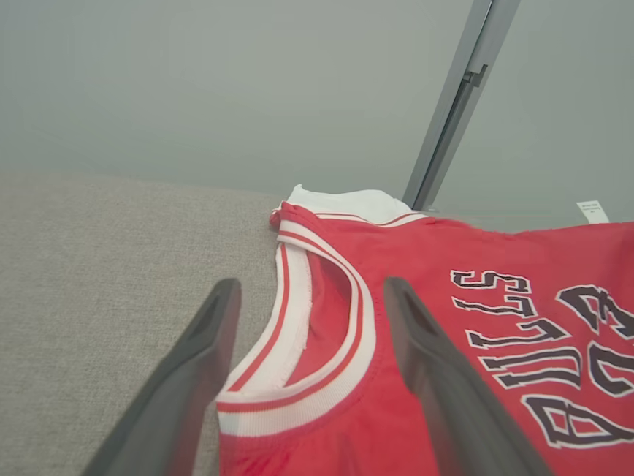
How far back from the lens is the surface at x=196, y=17?
A. 108.4 centimetres B. 49.6 centimetres C. 237.0 centimetres
B. 49.6 centimetres
How far back from the lens is the surface at x=413, y=167?
A. 258.8 centimetres B. 508.9 centimetres C. 66.9 centimetres D. 131.6 centimetres
C. 66.9 centimetres
How far back from the lens is the surface at x=535, y=165?
A. 70.0 centimetres B. 18.7 centimetres C. 36.2 centimetres
A. 70.0 centimetres
How far back from the lens is the surface at x=2, y=450?
A. 12.4 centimetres B. 6.4 centimetres
A. 12.4 centimetres
How far back from the lens is the surface at x=147, y=85?
A. 33.9 centimetres B. 53.0 centimetres C. 83.0 centimetres
B. 53.0 centimetres
How far back from the lens is the surface at x=328, y=347?
A. 18.6 centimetres B. 34.8 centimetres
A. 18.6 centimetres
Does the surface at x=300, y=265 sit beyond the 30 centimetres mark from the camera?
A. No B. Yes
A. No
